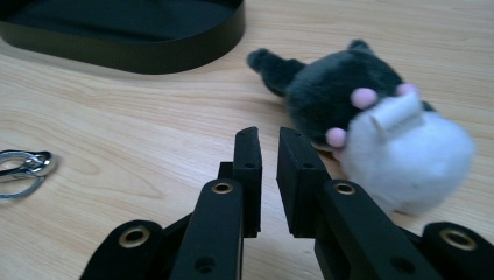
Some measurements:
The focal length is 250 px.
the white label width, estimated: 20mm
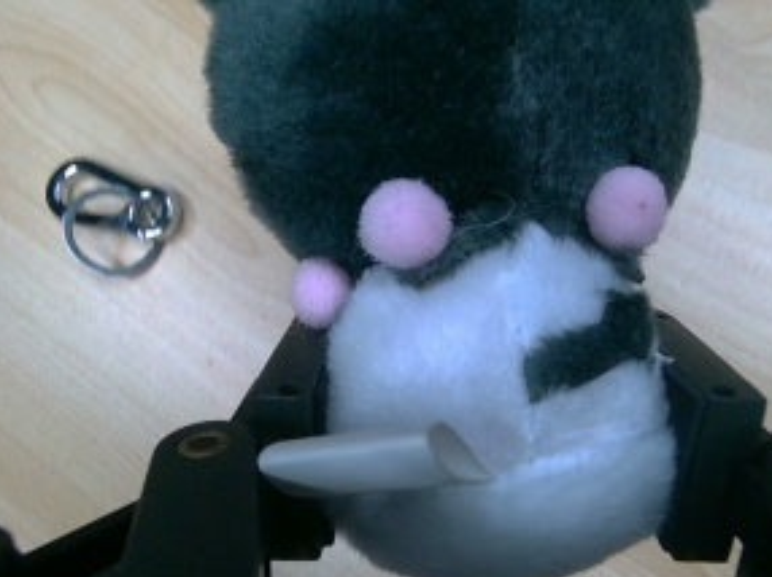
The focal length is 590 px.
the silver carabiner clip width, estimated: 45mm
